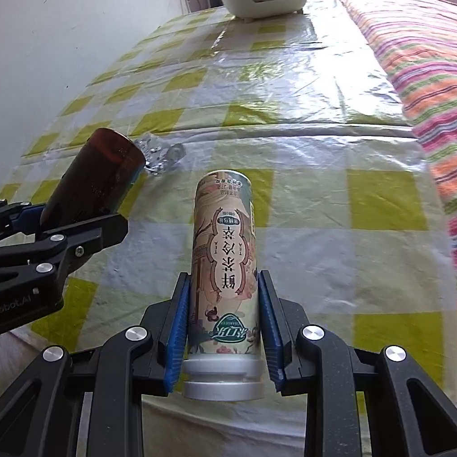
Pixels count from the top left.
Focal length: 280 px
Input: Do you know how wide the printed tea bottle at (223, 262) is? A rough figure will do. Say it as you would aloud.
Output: Three centimetres.
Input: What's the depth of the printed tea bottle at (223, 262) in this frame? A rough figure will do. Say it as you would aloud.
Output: Eleven centimetres.
